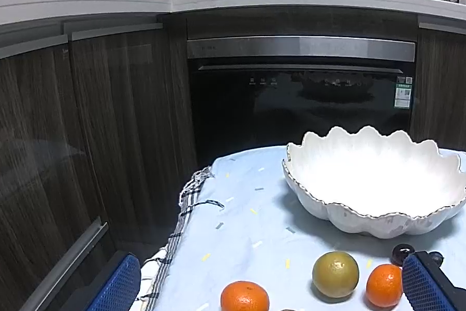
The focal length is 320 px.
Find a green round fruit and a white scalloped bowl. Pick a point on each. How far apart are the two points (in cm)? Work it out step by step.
Green round fruit: at (336, 269), depth ≈ 28.3 cm
White scalloped bowl: at (365, 181), depth ≈ 50.4 cm
Difference in the image plane ≈ 11.6 cm
Depth difference = 50.4 - 28.3 = 22.1 cm
Total distance = √(difference in the image plane² + depth difference²) = √(11.6² + 22.1²) = 25.0 cm
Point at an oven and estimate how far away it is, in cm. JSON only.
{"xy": [267, 89], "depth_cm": 77.9}
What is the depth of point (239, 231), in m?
0.399
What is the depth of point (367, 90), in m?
0.748
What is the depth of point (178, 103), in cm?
80.7
